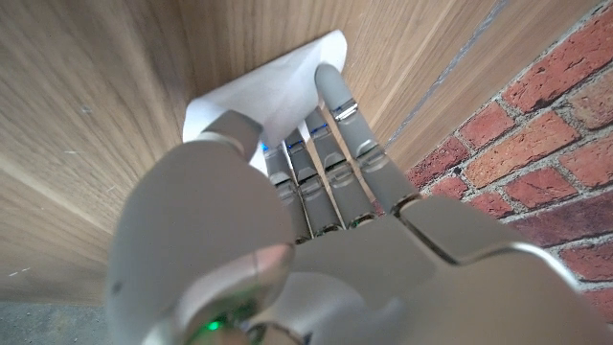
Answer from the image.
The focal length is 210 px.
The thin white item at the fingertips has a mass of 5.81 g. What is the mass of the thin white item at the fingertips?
Its mass is 5.81 g.
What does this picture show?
It shows a close view of a jointed grey robot hand with a thin white item at its fingertips, in front of a wood-grain surface and a red brick pattern.
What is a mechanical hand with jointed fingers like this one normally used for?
It is normally used for gripping and handling objects.
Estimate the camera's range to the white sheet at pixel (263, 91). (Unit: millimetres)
120 millimetres
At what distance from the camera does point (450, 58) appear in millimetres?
227 millimetres
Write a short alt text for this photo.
A grey robotic hand holds a thin white item against a wood-grain surface beside red brick.
